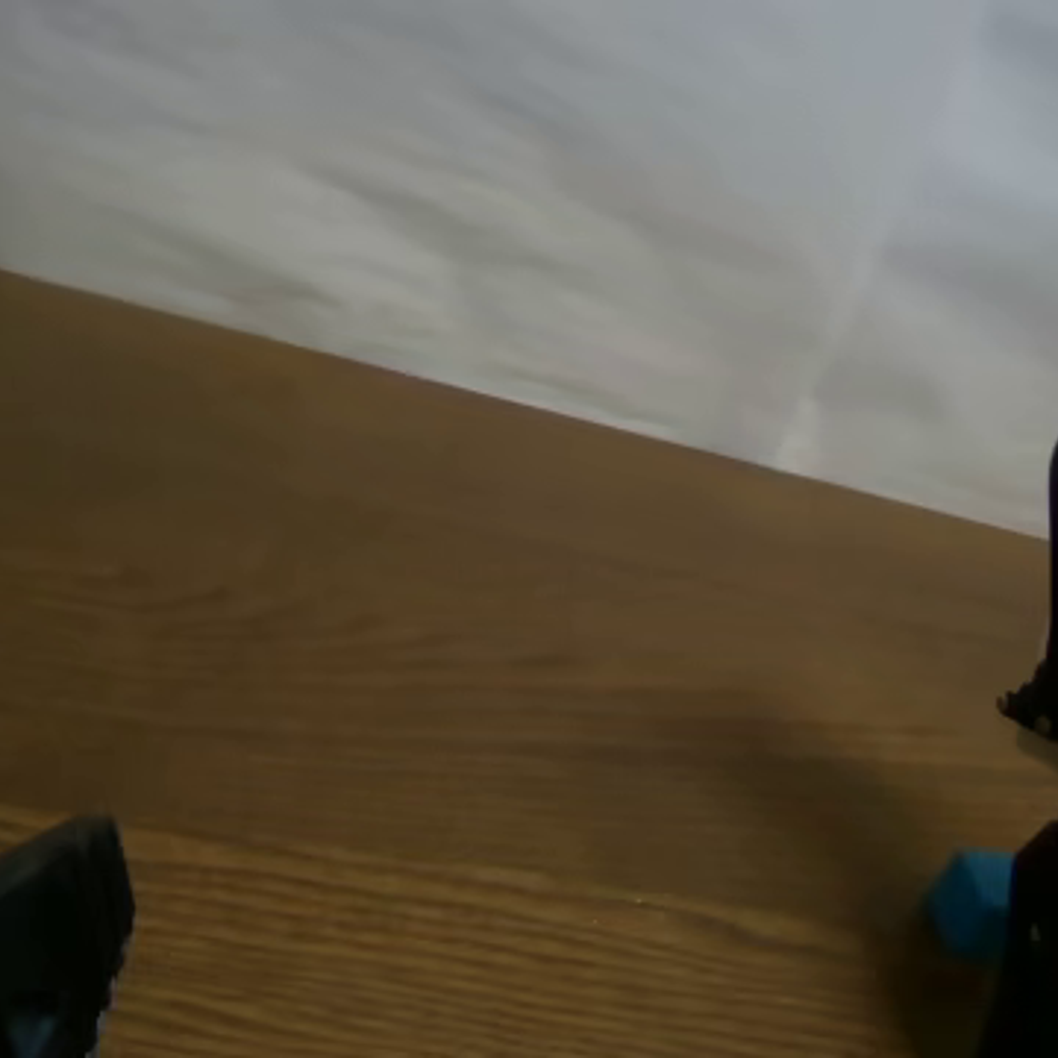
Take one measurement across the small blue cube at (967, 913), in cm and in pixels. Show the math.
Actual size ≈ 3.7 cm
Endpoints: (962, 956), (976, 851)
Apparent size = √((976 − 962)² + (956 − 851)²) = 106 px
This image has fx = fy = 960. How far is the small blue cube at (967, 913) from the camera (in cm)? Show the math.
Distance = focal length × actual size ÷ apparent size = 960 × 3.7 ÷ 106 = 33.5 cm
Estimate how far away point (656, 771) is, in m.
0.375
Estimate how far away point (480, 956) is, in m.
0.282
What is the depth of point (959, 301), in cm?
62.4
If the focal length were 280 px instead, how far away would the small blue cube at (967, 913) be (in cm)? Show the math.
Distance = focal length × actual size ÷ apparent size = 280 × 3.7 ÷ 106 = 9.8 cm
